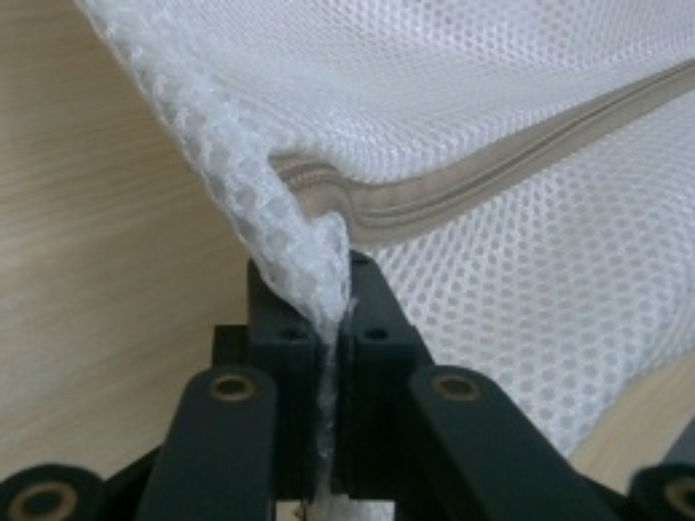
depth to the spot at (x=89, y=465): 10.8 cm.
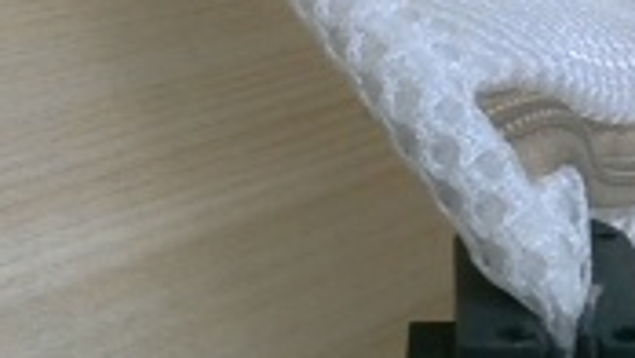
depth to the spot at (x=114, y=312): 12.7 cm.
